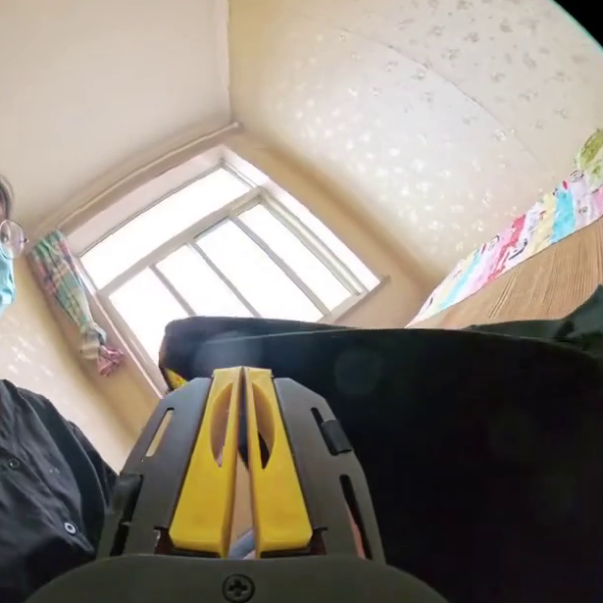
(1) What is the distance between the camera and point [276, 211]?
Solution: It's about 287.7 centimetres away.
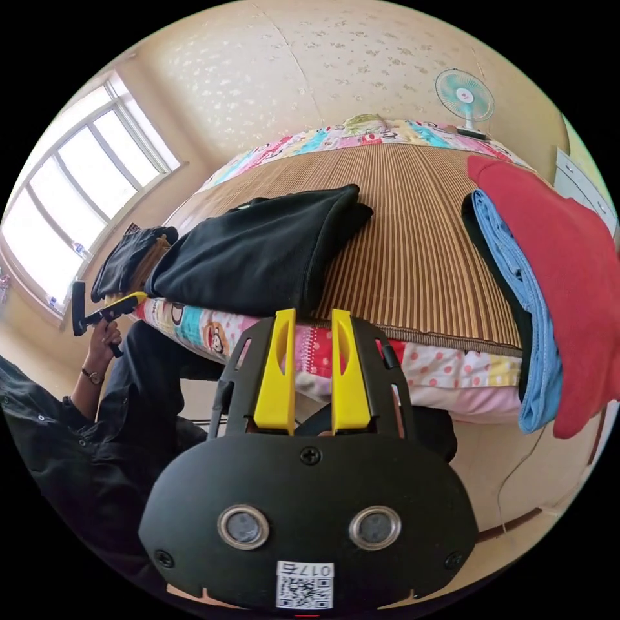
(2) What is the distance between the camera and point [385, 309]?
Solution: It's about 23.3 centimetres away.
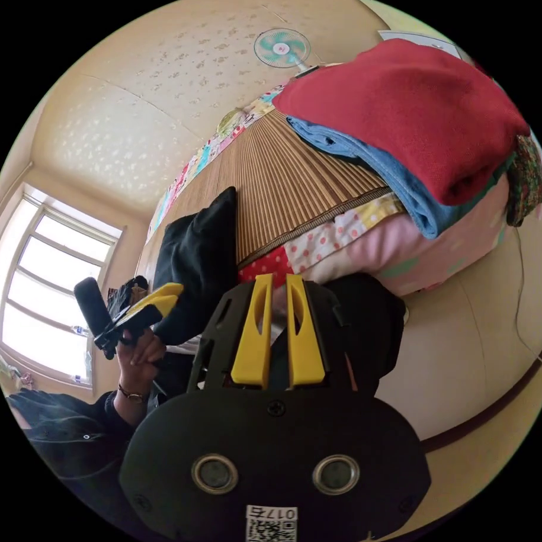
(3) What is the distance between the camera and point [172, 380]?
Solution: It's about 48.7 centimetres away.
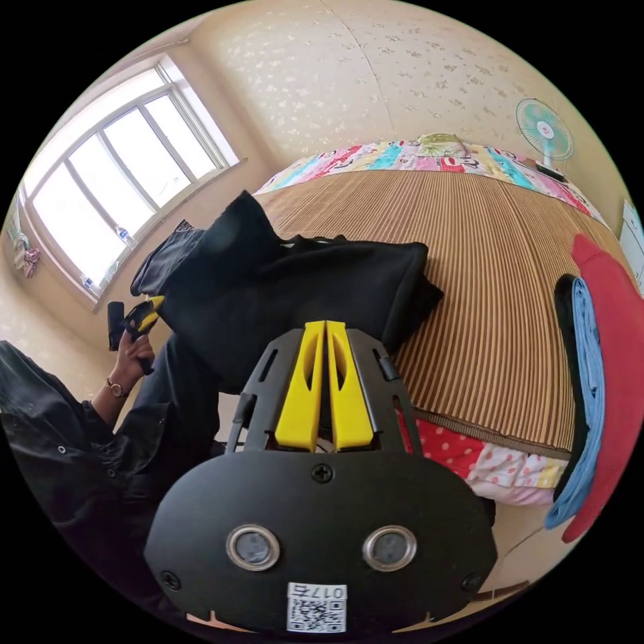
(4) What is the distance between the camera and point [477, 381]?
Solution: It's about 18.9 centimetres away.
